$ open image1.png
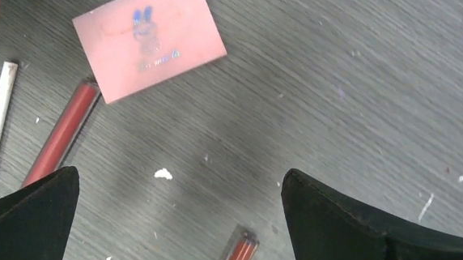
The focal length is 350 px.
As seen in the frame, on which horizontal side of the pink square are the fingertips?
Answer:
right
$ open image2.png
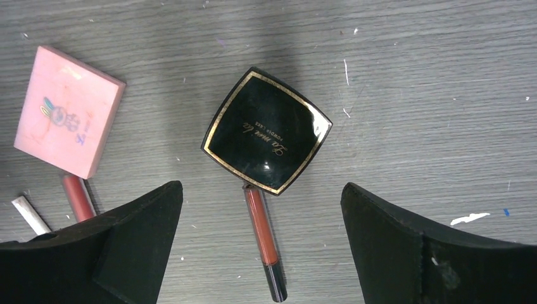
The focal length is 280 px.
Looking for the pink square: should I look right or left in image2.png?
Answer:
left
